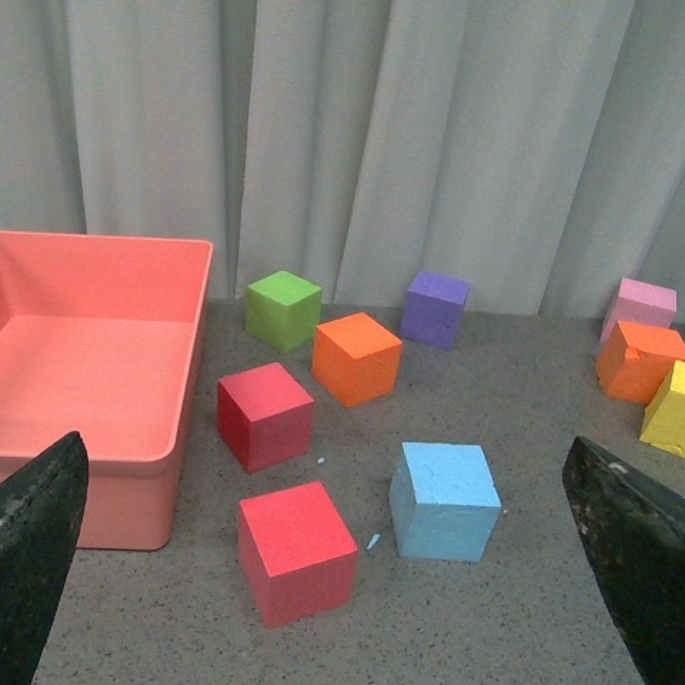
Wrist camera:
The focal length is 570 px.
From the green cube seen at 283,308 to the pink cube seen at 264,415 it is 19.2 centimetres.
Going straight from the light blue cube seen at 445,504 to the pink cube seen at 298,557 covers 11.1 centimetres.
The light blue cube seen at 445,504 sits 38.5 centimetres from the camera.
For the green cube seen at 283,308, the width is 8.2 centimetres.
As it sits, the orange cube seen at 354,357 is 6.2 centimetres tall.
